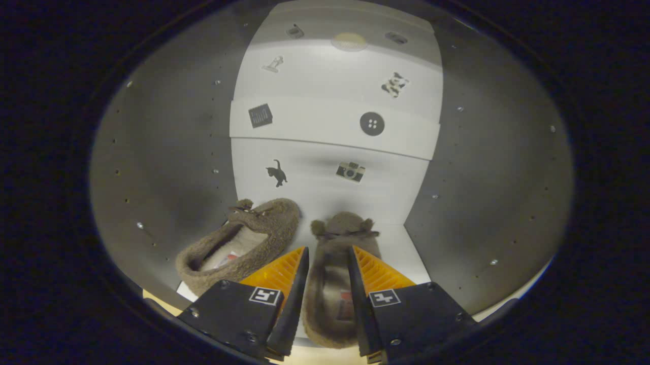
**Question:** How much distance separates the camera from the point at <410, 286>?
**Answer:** In camera coordinates, the point at <410, 286> has a depth of 71 mm.

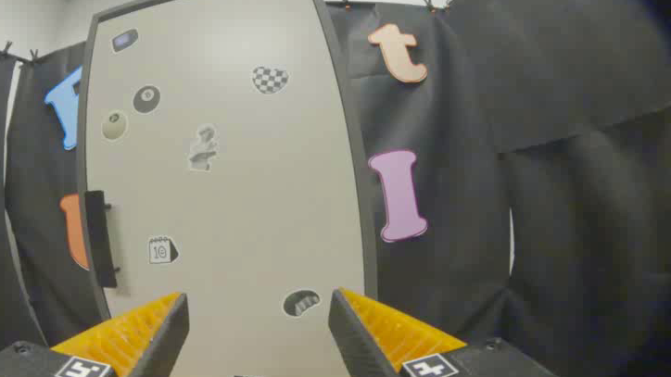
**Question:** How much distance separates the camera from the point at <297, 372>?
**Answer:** In camera coordinates, the point at <297, 372> has a depth of 333 mm.

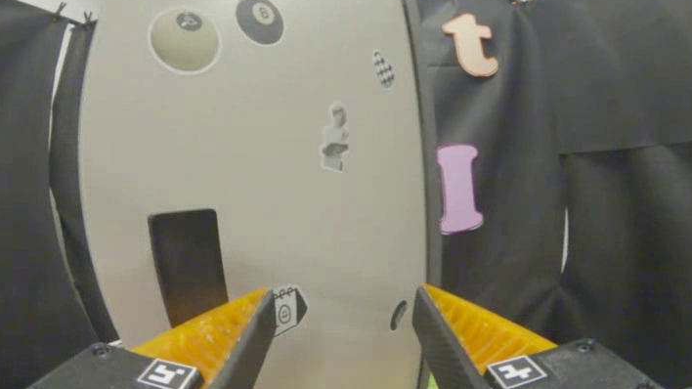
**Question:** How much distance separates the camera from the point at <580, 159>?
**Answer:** In camera coordinates, the point at <580, 159> has a depth of 895 mm.

